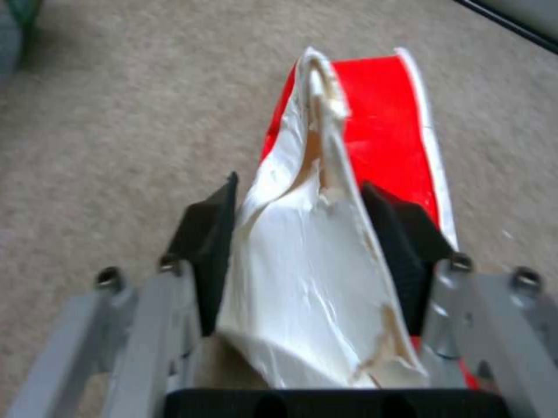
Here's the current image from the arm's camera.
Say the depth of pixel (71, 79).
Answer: 0.233m
